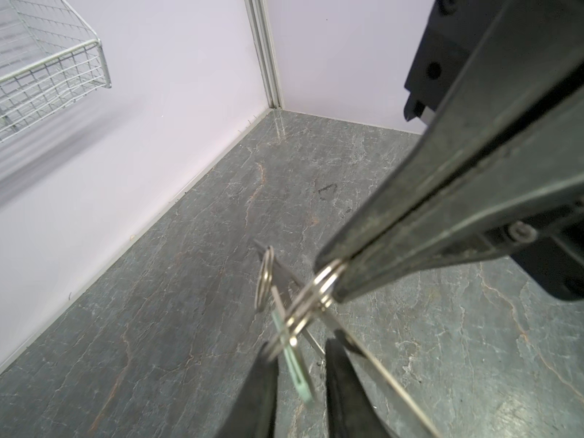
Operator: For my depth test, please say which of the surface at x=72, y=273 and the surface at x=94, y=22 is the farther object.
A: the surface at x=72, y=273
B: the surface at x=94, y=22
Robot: A
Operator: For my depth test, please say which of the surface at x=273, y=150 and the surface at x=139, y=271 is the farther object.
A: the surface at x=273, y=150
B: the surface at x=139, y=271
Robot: A
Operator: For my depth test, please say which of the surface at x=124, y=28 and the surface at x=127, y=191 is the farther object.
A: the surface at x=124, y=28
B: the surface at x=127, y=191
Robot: B
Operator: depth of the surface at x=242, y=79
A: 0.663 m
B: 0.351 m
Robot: A
